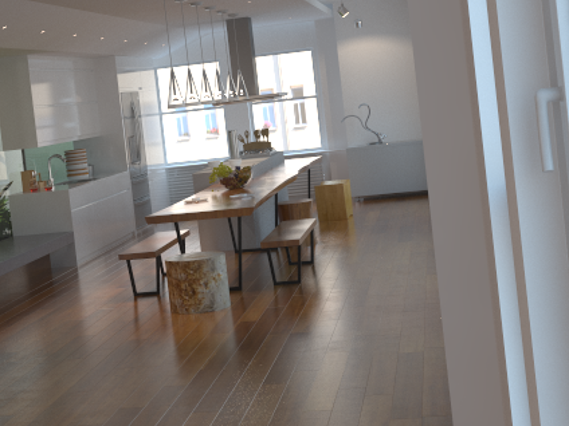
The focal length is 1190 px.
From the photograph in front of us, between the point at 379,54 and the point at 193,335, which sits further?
the point at 379,54

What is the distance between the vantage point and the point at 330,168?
17.0 metres

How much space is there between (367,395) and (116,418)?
50.4 inches

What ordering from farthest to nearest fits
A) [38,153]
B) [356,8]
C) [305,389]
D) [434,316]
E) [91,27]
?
1. [356,8]
2. [38,153]
3. [91,27]
4. [434,316]
5. [305,389]

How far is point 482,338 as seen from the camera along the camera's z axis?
3105 millimetres

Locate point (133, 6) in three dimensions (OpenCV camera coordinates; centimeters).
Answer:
(-140, -192, 1089)

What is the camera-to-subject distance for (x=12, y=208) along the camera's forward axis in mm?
12406

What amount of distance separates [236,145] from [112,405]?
7.99m

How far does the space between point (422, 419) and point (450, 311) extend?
262 cm

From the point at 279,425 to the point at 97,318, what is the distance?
368 cm

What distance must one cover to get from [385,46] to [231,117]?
2476mm

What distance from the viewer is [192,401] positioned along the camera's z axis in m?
6.33

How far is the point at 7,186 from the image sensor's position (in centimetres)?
1242

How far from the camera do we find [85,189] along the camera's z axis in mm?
12893

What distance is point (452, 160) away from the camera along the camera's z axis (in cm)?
306

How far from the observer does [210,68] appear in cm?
1726

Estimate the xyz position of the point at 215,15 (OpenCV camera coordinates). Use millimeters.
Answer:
(-780, -2246, 13408)

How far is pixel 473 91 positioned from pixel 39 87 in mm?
10311

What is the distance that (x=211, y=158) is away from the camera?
56.9 feet

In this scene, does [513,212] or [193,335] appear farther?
[193,335]

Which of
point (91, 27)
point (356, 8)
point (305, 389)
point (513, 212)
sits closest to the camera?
point (513, 212)

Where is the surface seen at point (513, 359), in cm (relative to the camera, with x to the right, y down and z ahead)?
(46, 29, 248)

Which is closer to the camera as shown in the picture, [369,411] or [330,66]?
[369,411]
